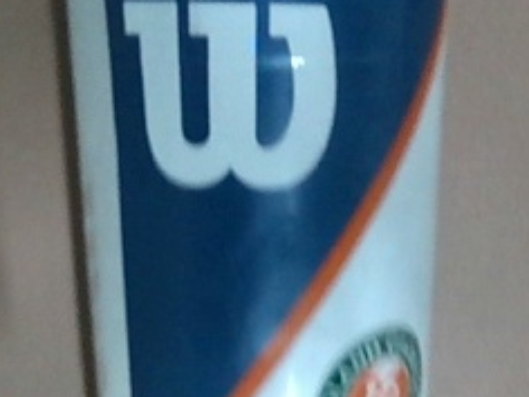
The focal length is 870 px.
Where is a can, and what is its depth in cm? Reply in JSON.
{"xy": [256, 5], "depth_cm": 15.0}
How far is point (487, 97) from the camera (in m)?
0.230
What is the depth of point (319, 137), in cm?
15.9
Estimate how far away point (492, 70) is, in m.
0.228
